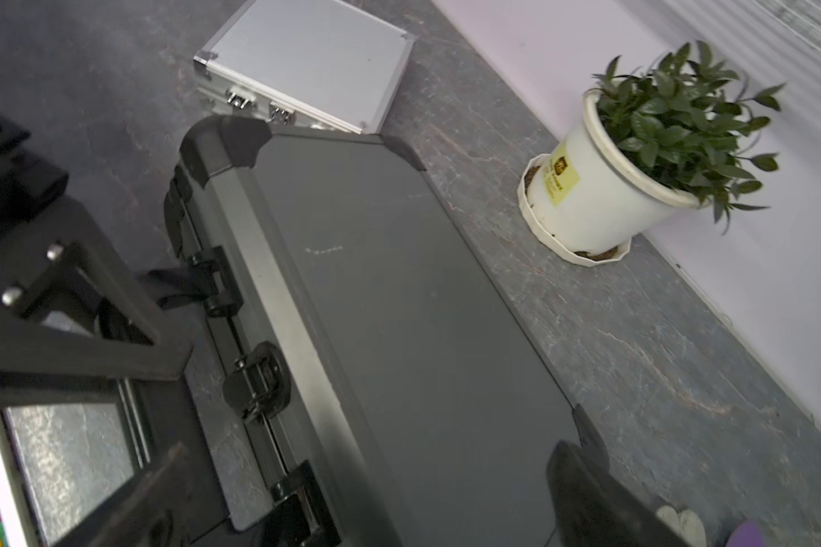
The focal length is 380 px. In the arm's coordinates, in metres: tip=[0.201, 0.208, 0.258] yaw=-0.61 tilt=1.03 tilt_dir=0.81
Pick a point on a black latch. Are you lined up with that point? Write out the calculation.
Black latch: at (299, 508)
Where the gripper would land if it went straight down: (320, 481)
Gap right in the picture ≈ -0.007 m
Gap up in the picture ≈ -0.010 m
Picture right, in the arm's axes = (cos(yaw), sin(yaw)) = (cos(-0.61), sin(-0.61)) = (0.820, -0.573)
Picture up, in the arm's axes = (-sin(yaw), cos(yaw)) = (0.573, 0.820)
Move = gap right · picture right + gap up · picture up = -0.007 · (0.820, -0.573) + (-0.010) · (0.573, 0.820) = (-0.011, -0.004) m
Goal = tip + move = (0.201, 0.208) + (-0.011, -0.004) = (0.190, 0.204) m
Distance to move = √((-0.011)² + (-0.004)²) = 0.012 m
Lined up (within 0.02 m)? 0.012 < 0.02, so yes
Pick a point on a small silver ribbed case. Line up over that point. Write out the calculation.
Small silver ribbed case: at (311, 72)
Where the gripper would land if it went straight down: (320, 481)
Gap right in the picture ≈ -0.028 m
Gap up in the picture ≈ 0.381 m
Picture right, in the arm's axes = (cos(yaw), sin(yaw)) = (cos(-0.61), sin(-0.61)) = (0.820, -0.573)
Picture up, in the arm's axes = (-sin(yaw), cos(yaw)) = (0.573, 0.820)
Move = gap right · picture right + gap up · picture up = -0.028 · (0.820, -0.573) + 0.381 · (0.573, 0.820) = (0.195, 0.328) m
Goal = tip + move = (0.201, 0.208) + (0.195, 0.328) = (0.396, 0.536) m
Distance to move = √(0.195² + 0.328²) = 0.382 m
Already lined up (within 0.02 m)? 0.382 ≥ 0.02, so no
